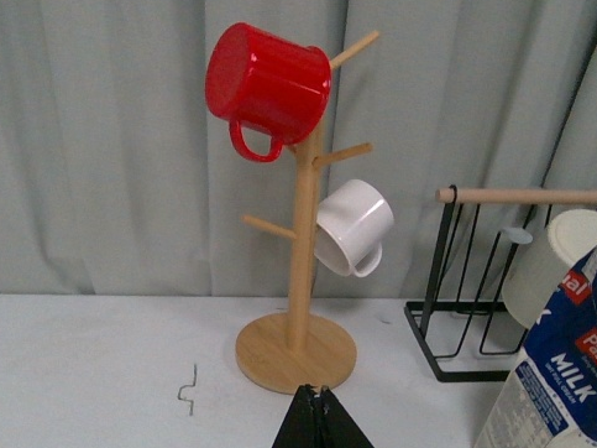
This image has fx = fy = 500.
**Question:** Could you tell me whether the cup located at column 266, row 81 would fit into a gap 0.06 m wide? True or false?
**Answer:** false

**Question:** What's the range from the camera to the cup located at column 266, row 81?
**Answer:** 0.340 m

